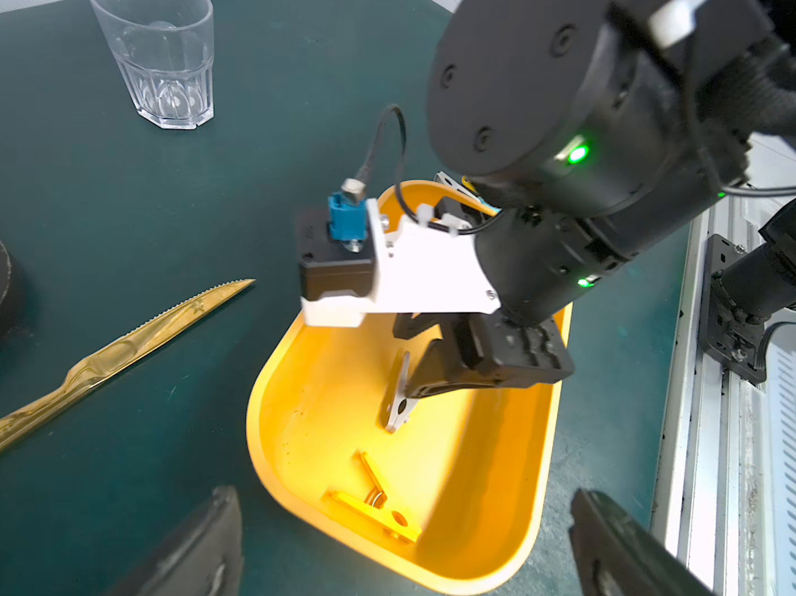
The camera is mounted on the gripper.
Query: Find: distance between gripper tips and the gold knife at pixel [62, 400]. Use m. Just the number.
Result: 0.234
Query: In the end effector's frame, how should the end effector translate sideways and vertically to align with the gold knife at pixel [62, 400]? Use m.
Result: 0.200 to the left, 0.059 down
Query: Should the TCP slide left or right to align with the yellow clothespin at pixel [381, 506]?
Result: left
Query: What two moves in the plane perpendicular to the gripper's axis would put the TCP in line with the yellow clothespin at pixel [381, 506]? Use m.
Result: 0.019 to the left, 0.125 down
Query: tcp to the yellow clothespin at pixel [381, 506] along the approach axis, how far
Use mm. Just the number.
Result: 92
